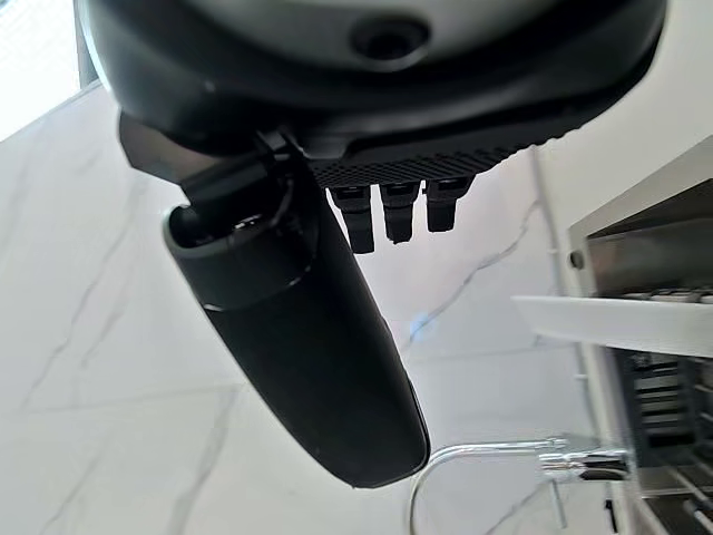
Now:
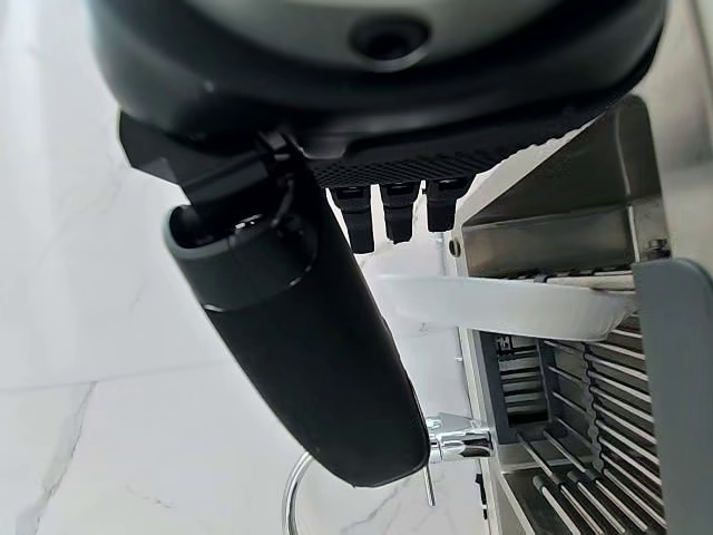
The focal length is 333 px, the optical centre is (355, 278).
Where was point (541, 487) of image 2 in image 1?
[694, 512]
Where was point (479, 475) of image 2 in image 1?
[609, 501]
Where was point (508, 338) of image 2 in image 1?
[645, 355]
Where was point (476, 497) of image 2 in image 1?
[605, 525]
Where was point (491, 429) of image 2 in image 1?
[628, 452]
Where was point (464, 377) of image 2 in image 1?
[587, 396]
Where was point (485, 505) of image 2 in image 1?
[617, 533]
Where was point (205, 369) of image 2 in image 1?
hidden
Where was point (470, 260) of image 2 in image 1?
[597, 273]
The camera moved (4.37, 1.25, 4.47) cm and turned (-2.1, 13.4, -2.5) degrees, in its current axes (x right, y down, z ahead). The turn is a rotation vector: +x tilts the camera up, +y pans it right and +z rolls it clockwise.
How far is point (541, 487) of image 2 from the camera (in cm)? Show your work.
Same point in image 1: (694, 512)
Lens distortion: too large to triangulate
Estimated depth ≈ 36.0 cm
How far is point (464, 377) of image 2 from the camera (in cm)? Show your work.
Same point in image 1: (587, 396)
Lens distortion: small
Without the rotation = (587, 396) rotated by (2.1, -13.4, 2.5) degrees = (480, 377)
Shift in x = 480 − 464 = 16 px
Pixels from centre = 480 − 355 = 125 px
Depth = (focal length × move right − pixels from centre × move ahead) ÷ shift = (333 × 4.37 − 125 × 4.47) ÷ 16 = (1455.21 − 558.75) ÷ 16 = 896.46 ÷ 16 = 56.0 cm
